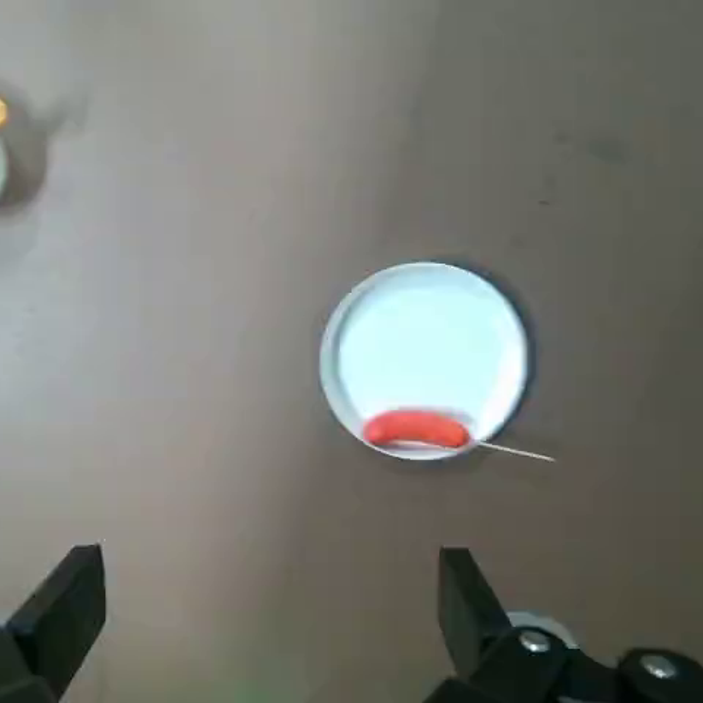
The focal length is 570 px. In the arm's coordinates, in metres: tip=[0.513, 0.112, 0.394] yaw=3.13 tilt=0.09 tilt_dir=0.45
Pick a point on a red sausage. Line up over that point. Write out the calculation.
Red sausage: pixel (397, 425)
Where the gripper would land: (331, 349)
Offset right in the image ≈ 0.061 m
Offset up in the image ≈ -0.067 m
Image right, in the arm's axes = (cos(yaw), sin(yaw)) = (cos(3.13), sin(3.13)) = (-1.000, 0.012)
Image up, in the arm's axes = (-sin(yaw), cos(yaw)) = (-0.012, -1.000)
Move = offset right × image right + offset up × image up = 0.061 × (-1.000, 0.012) + (-0.067) × (-0.012, -1.000) = (-0.060, 0.068) m
Goal = tip + move = (0.513, 0.112) + (-0.060, 0.068) = (0.453, 0.180) m
Distance to move = √((-0.060)² + 0.068²) = 0.091 m
Lined up already (within 0.02 m)? 0.091 ≥ 0.02, so no
